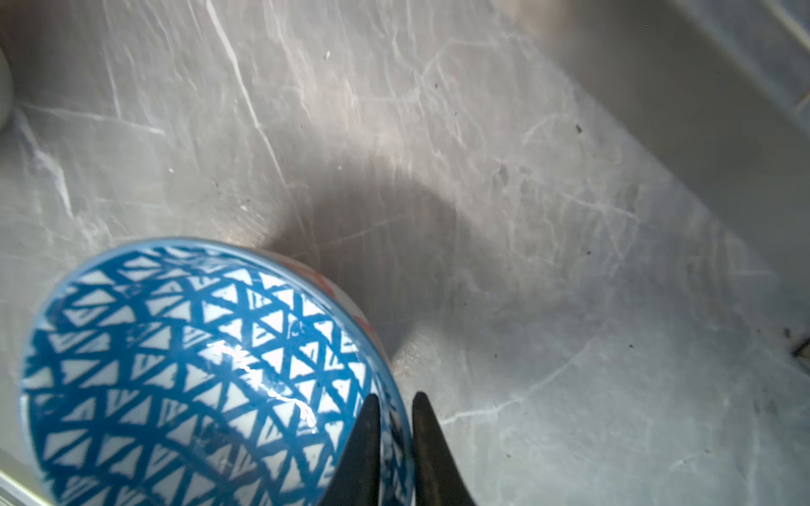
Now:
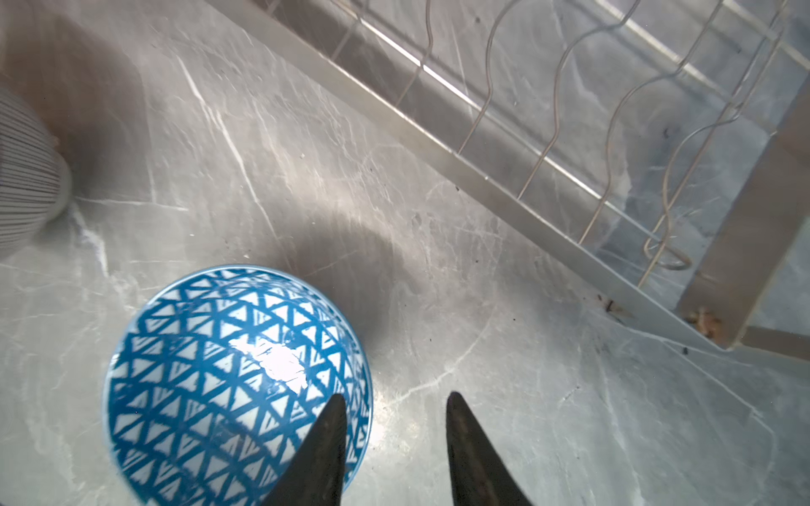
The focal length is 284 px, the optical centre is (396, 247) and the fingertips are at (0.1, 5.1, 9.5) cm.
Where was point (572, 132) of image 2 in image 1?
out of view
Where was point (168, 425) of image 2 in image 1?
[133, 436]
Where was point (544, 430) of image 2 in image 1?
[639, 494]
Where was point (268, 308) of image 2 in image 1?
[267, 289]
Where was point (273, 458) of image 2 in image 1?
[273, 481]
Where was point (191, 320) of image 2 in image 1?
[153, 303]
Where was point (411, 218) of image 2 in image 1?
[492, 173]
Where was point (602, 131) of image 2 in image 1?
out of view
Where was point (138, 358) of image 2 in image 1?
[73, 358]
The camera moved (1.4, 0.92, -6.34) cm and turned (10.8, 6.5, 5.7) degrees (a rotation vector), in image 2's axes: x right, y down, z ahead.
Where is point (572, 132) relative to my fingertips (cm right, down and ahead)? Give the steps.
Same point in image 1: out of view, so can't triangulate
Depth by eye: about 19.2 cm
Right of the camera: about 11.9 cm
Down from the camera: about -7.3 cm
Offset = (right, down, depth) - fingertips = (11.9, -7.3, 19.2) - (0.1, 5.1, 9.5) = (11.8, -12.4, 9.7) cm
Between the fingers? no
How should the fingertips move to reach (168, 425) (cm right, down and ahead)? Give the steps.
Same point in image 1: (133, 436)
Lens distortion: small
Corrected for the turn = (133, 436) rotated by (-10.8, -6.5, -5.7) degrees = (34, 600)
Parallax in y = 600 - 425 = 175 px
Pixels from centre = 600 - 247 = 353 px
Depth = (focal length * move down - pixels from centre * move ahead) / parallax = (284 * 0.92 - 353 * (-6.34)) / 175 = (261.28 - (-2238.02)) / 175 = 2499.3 / 175 = 14.3 cm
Right of the camera: about -11.5 cm
Down from the camera: about 8.4 cm
Offset = (right, down, depth) - fingertips = (-11.5, 8.4, 14.3) - (0.1, 5.1, 9.5) = (-11.6, 3.3, 4.8) cm
Between the fingers? no
